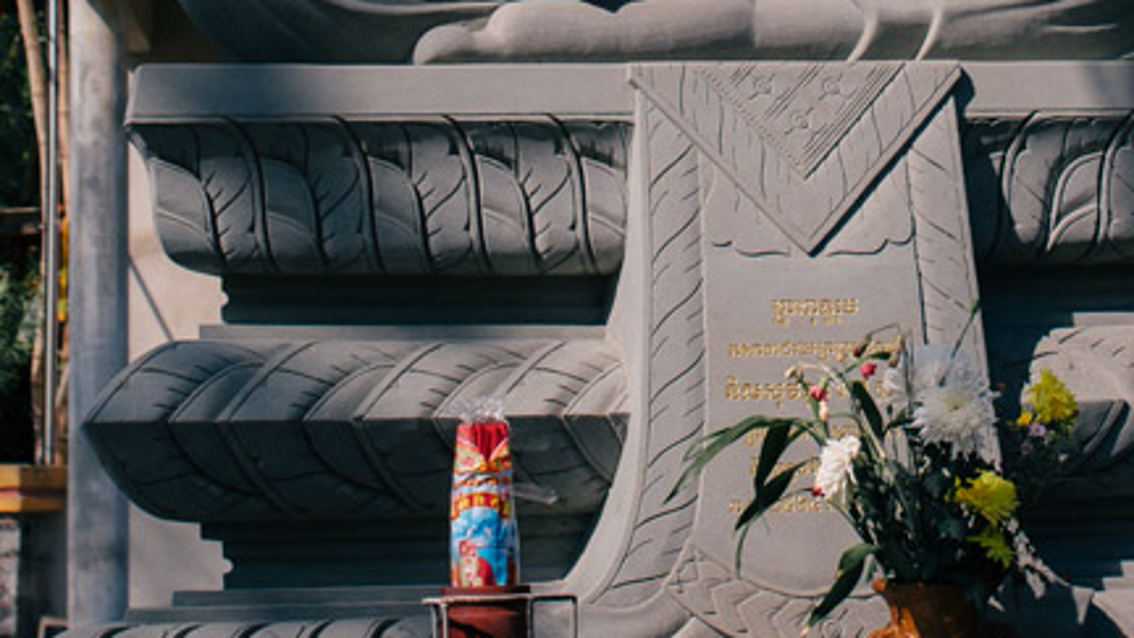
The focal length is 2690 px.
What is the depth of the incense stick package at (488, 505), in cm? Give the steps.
Opposite edges: (481, 419), (485, 591)
Physical size ≈ 20.1 cm
Apparent size = √((485 - 481)² + (591 - 419)²) = 172 px
Distance from the camera = focal length × physical size / apparent size = 2690 × 20.1 / 172 = 314.4 cm
